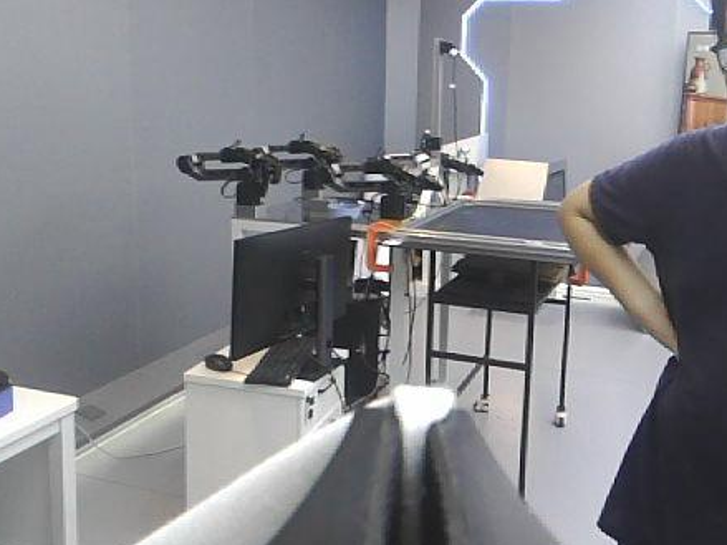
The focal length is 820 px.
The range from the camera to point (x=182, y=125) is 3.84 meters.
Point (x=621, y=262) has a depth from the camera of 1.24 meters.
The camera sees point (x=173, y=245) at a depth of 3.87 meters.
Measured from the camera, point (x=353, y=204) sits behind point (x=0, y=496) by 0.62 meters.
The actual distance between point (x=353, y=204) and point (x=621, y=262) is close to 1.95 meters.
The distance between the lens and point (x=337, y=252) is 2.64 meters.
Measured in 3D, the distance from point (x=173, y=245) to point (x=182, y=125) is 0.56 meters.
